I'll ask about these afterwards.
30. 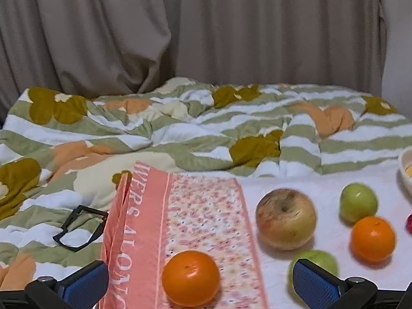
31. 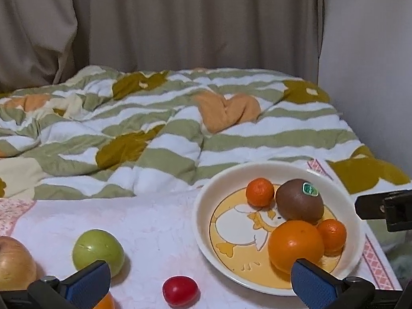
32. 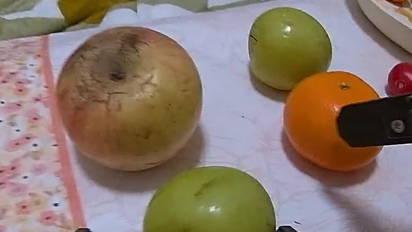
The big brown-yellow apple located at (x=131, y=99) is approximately 7 centimeters in width.
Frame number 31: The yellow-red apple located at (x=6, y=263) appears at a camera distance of 25 centimeters.
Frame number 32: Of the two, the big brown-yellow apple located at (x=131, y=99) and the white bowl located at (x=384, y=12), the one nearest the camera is the big brown-yellow apple.
